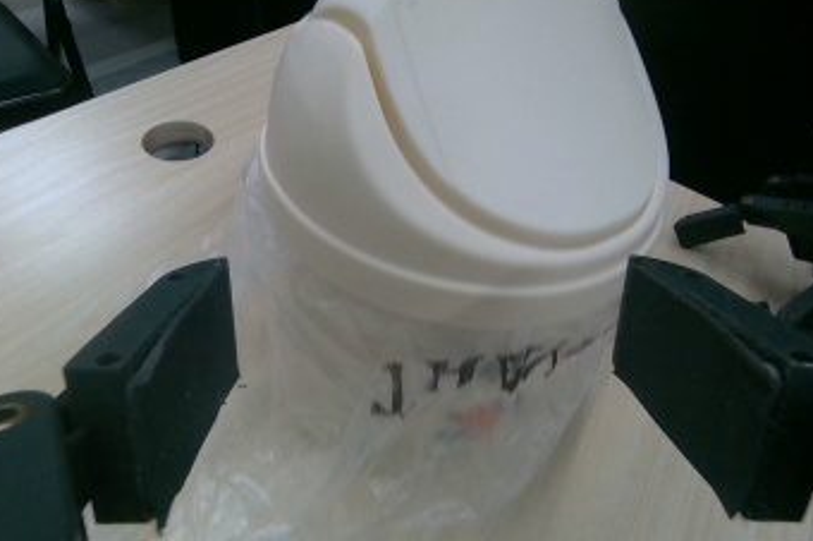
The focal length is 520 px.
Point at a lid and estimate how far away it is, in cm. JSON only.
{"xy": [465, 154], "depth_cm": 12.8}
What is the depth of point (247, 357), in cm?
24.9
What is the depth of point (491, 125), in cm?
13.2
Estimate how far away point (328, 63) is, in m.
0.130
